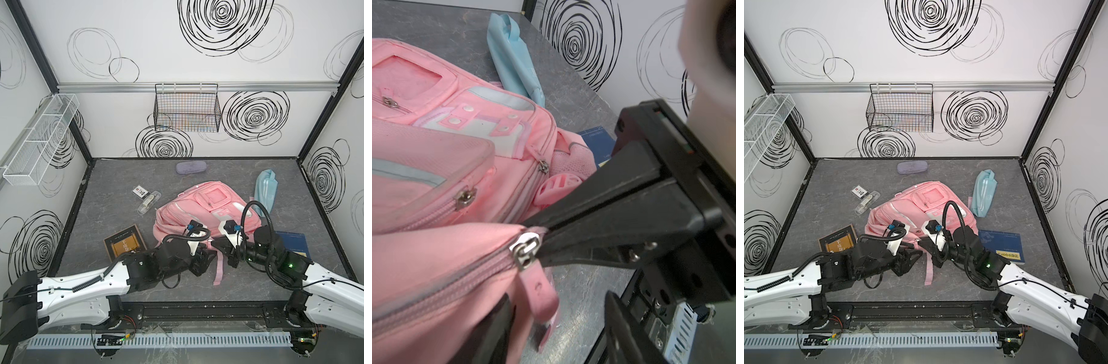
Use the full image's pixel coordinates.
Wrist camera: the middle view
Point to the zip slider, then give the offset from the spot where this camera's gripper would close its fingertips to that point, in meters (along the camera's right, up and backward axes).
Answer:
(526, 249), offset (-0.013, 0.025, 0.006)

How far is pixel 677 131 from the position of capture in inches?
4.11

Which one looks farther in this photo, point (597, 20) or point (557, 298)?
point (597, 20)

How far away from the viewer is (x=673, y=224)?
0.081m

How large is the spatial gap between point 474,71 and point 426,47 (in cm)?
9.5

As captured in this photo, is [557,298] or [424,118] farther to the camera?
[424,118]

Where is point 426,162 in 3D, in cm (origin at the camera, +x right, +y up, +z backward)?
(-9.4, 1.3, -15.3)

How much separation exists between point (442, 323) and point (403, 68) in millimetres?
327

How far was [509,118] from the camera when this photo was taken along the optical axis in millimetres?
274

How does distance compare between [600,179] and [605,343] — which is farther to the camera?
[605,343]

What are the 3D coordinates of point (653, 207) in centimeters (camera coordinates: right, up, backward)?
(4.3, -1.0, -8.6)

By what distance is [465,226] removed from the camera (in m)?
0.086

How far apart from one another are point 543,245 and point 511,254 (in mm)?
16

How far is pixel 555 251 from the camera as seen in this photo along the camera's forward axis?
94 mm

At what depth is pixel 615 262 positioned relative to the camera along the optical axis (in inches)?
4.63

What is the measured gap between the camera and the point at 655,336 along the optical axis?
29.6cm

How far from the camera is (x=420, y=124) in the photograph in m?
0.240

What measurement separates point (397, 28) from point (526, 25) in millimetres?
360
